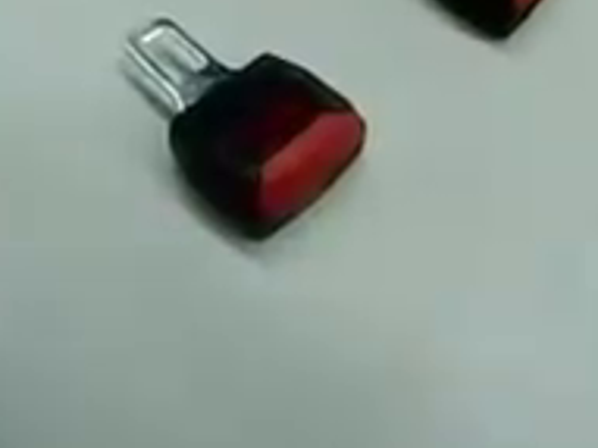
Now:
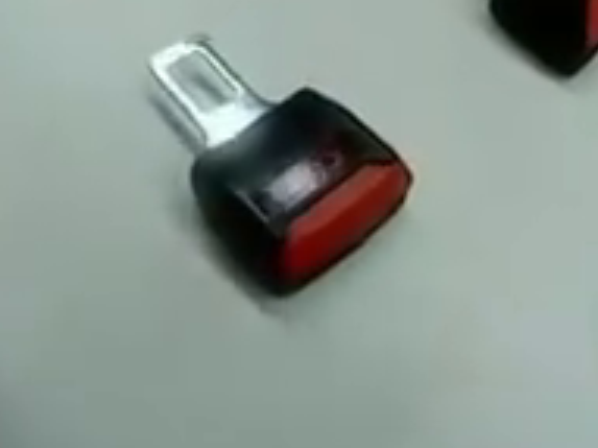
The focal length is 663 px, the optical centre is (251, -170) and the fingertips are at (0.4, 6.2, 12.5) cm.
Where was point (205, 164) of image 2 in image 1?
[179, 126]
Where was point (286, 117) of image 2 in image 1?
[249, 80]
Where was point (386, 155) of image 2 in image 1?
[341, 105]
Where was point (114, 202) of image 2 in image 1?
[98, 166]
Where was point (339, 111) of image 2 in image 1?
[297, 71]
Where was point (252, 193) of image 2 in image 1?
[225, 146]
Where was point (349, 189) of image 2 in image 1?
[312, 136]
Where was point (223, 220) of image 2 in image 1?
[200, 173]
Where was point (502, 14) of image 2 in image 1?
out of view
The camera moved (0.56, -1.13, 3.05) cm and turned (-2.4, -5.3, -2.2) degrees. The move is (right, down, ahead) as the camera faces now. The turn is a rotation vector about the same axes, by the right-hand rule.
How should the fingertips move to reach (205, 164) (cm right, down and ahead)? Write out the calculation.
Same point in image 1: (179, 126)
Lens distortion: too large to triangulate
Depth: about 17.1 cm
Right of the camera: about -1.3 cm
Down from the camera: about 9.5 cm
From the fingertips = (right, down, depth) - fingertips = (-1.3, 9.5, 17.1) - (0.4, 6.2, 12.5) = (-1.7, 3.3, 4.6) cm
If I closed now, would that point be between the fingertips? no
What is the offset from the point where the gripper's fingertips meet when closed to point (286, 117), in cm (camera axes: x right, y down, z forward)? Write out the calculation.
Same point in image 1: (249, 80)
Lens distortion: too large to triangulate
Depth: about 18.1 cm
Right of the camera: about 1.0 cm
Down from the camera: about 8.4 cm
From the fingertips = (right, down, depth) - fingertips = (1.0, 8.4, 18.1) - (0.4, 6.2, 12.5) = (0.6, 2.2, 5.6) cm
If I closed now, would that point be between the fingertips? no
